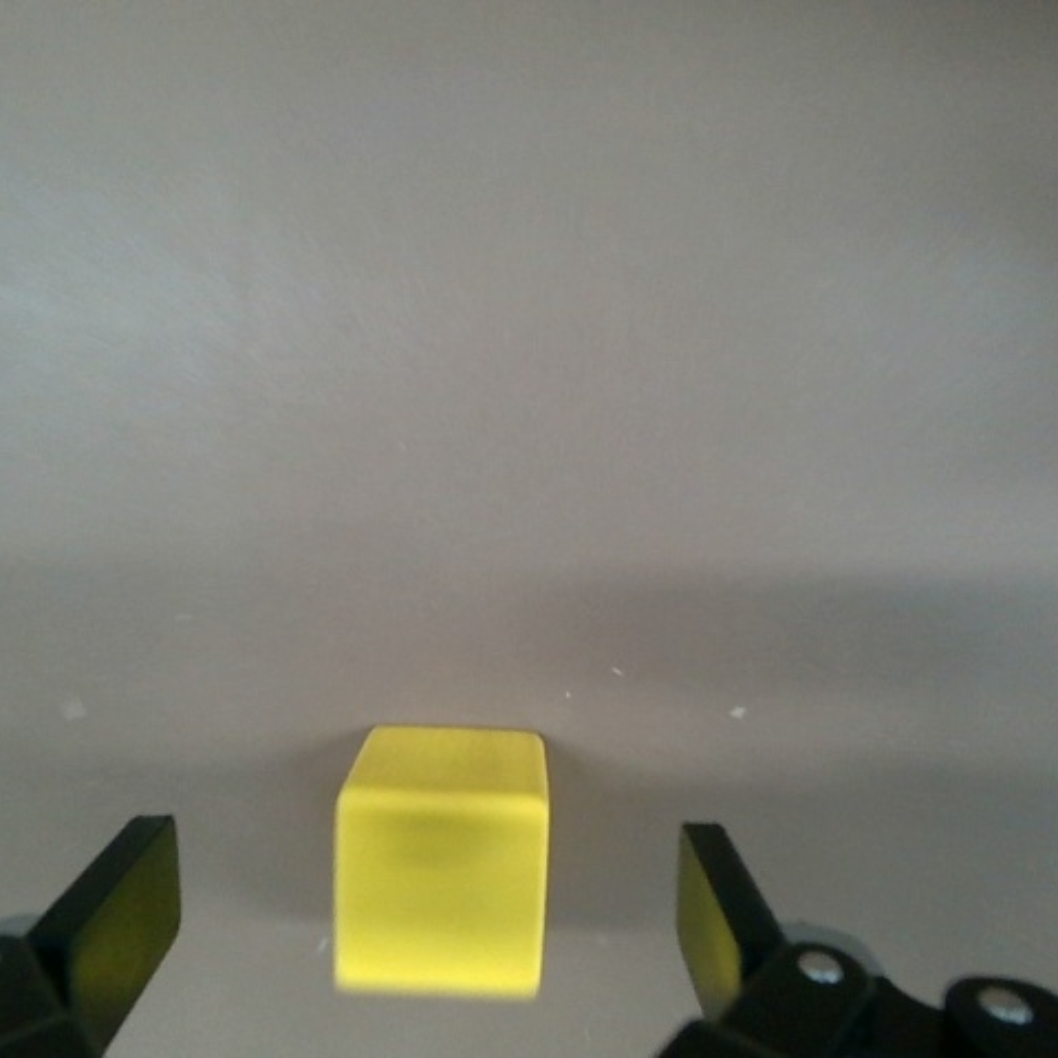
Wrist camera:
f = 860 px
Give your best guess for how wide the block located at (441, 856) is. Around 5.0 cm, I'd say.
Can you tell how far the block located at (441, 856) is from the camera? Close to 19.7 cm.
